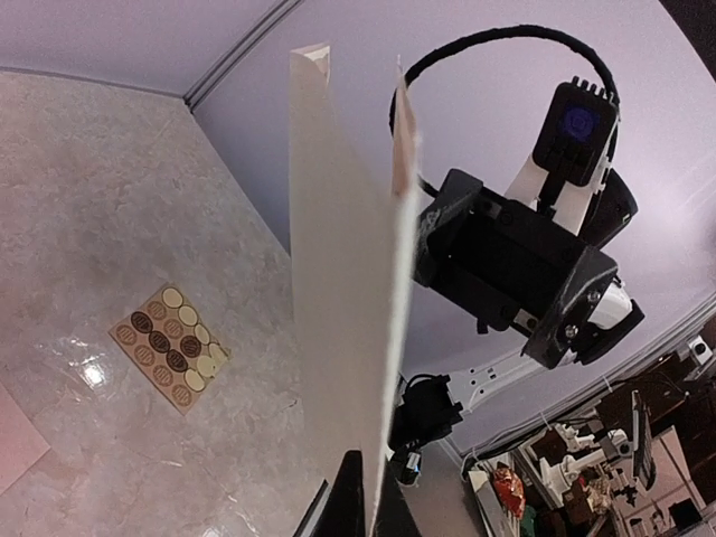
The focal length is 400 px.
In camera coordinates, the point at column 636, row 512 has a depth of 2.676 meters.
In camera coordinates, the point at column 619, row 272 has a depth of 0.648 meters.
In camera coordinates, the point at column 488, row 427 has a depth of 0.780 meters.
In camera coordinates, the point at column 603, row 169 has a depth of 0.186 meters.
In camera coordinates, the point at column 157, row 233 has a depth of 0.473 meters.
In camera coordinates, the point at column 445, row 206 has a depth of 0.188 meters.
Looking through the camera, the point at column 445, row 224 is about 0.196 meters away.
The actual distance between the point at column 445, row 224 and the point at column 157, row 233 is close to 0.416 meters.
